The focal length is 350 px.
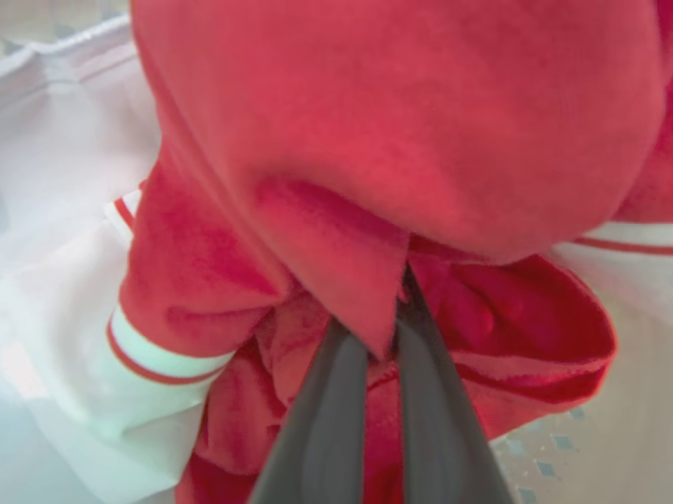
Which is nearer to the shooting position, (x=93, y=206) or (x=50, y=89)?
(x=50, y=89)

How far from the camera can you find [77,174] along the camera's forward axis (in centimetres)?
11.9

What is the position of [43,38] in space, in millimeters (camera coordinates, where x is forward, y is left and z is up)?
(86, 73, 53)

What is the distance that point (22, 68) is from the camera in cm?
8.9

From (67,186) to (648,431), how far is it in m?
0.222

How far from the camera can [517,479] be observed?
0.451 feet

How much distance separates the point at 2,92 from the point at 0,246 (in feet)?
0.167

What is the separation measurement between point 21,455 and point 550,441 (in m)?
0.206

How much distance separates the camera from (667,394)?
11.1 centimetres

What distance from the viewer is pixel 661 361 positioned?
11.4cm

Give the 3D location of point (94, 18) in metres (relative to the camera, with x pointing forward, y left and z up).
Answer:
(0.089, 0.062, 0.060)

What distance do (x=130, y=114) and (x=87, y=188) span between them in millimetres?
30

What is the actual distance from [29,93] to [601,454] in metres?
0.223

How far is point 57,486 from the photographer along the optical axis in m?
0.129

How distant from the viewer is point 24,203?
0.112 m

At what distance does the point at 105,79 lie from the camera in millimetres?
104

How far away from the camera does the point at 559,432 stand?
13.8 centimetres

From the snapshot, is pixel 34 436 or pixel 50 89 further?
pixel 34 436

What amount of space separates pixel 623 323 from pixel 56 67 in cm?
20.5

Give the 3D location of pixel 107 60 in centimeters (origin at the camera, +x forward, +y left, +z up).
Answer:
(10.0, 6.6, 5.5)
